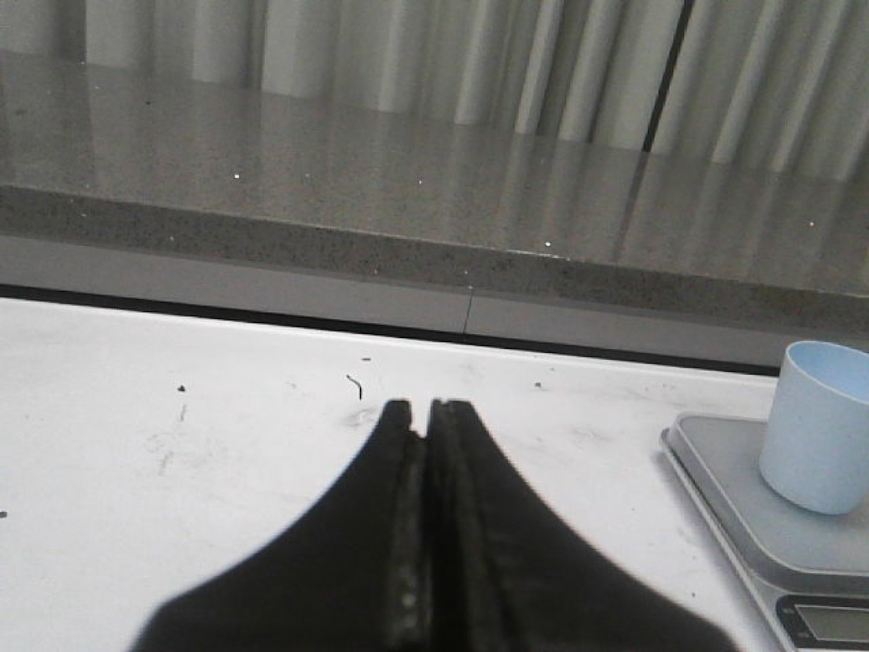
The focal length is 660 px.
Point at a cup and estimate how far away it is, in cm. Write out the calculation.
Location: (816, 442)
Edge pixels: (814, 341), (814, 510)
Size in pixels = 510 − 341 = 169 px
Real size ≈ 10.2 cm
Depth = focal length × real size ÷ size in pixels = 660 × 10.2 ÷ 169 = 39.8 cm
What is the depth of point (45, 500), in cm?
36.2
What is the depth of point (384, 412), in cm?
11.8
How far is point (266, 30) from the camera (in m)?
1.104
